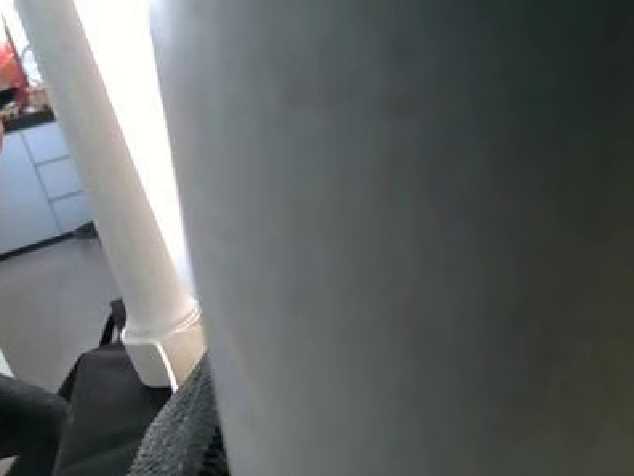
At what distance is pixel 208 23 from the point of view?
0.048 m

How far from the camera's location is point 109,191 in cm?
45.1

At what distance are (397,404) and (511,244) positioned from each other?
0.017m

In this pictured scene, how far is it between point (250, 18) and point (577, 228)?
1.07 inches

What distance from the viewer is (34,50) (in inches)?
16.06

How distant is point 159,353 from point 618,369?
1.376ft

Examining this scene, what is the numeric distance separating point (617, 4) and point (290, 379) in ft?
0.125

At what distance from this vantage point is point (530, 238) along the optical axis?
4.5 cm

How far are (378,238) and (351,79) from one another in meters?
0.012

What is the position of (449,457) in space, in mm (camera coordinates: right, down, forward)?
(11, 18, 53)

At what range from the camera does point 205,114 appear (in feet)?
0.169

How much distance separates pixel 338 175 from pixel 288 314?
13 millimetres

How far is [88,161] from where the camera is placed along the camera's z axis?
437 millimetres

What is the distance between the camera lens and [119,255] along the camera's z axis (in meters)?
0.452

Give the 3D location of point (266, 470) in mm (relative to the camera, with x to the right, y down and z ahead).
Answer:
(-5, 22, 63)

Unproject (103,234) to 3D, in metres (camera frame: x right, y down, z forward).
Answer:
(-0.139, -0.003, 0.439)

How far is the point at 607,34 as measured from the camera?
3.9 centimetres

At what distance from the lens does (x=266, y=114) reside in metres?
0.047
